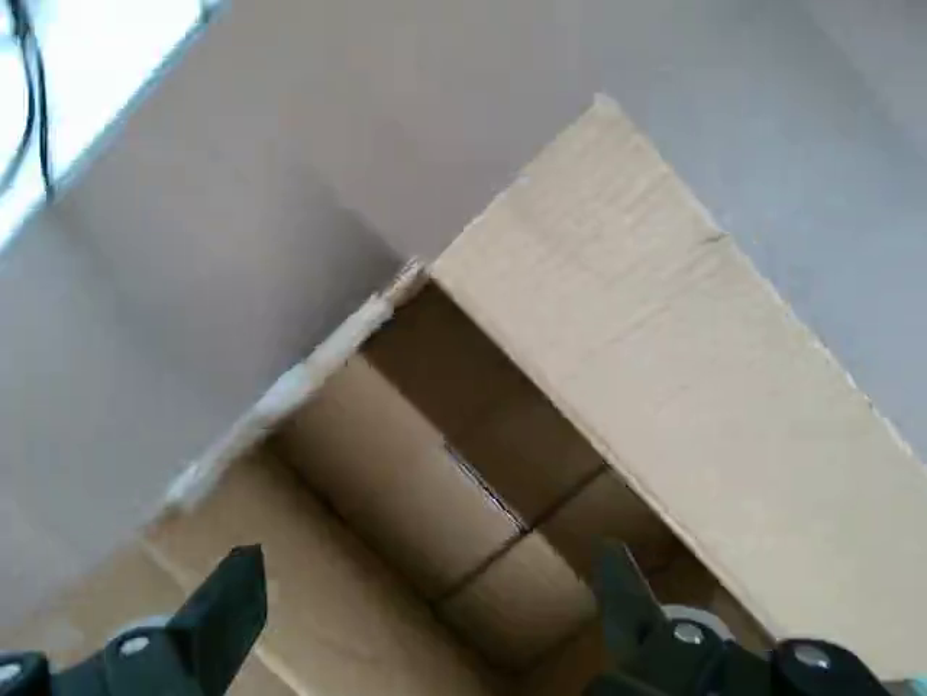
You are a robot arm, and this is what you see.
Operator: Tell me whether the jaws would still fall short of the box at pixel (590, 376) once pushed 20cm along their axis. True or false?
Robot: False
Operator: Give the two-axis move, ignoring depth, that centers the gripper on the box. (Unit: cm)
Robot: 7.2cm to the right and 2.6cm up
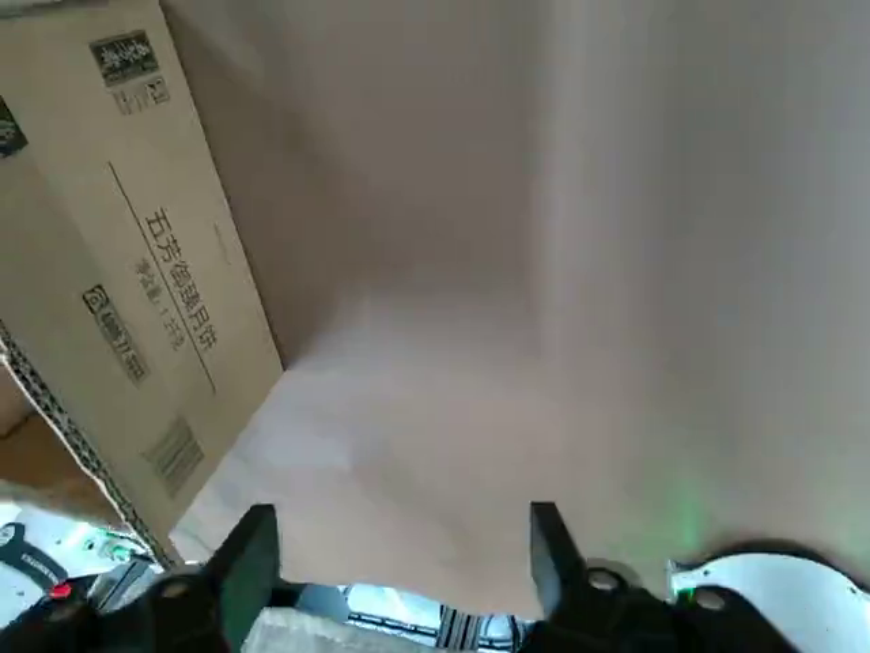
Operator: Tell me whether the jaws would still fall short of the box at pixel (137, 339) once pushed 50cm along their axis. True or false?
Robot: False
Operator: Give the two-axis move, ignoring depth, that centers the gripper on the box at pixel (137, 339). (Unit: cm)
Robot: 20.1cm to the left and 2.3cm up
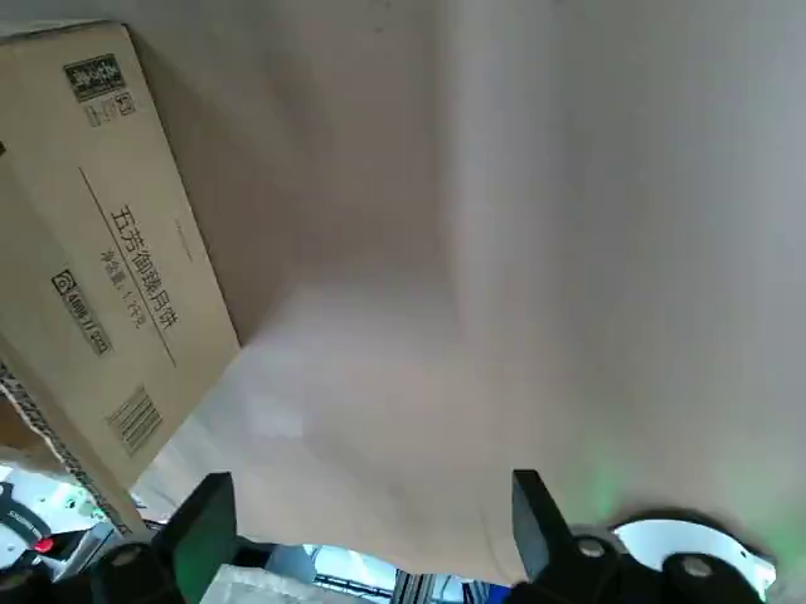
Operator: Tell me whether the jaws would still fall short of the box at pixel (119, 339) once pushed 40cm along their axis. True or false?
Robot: False
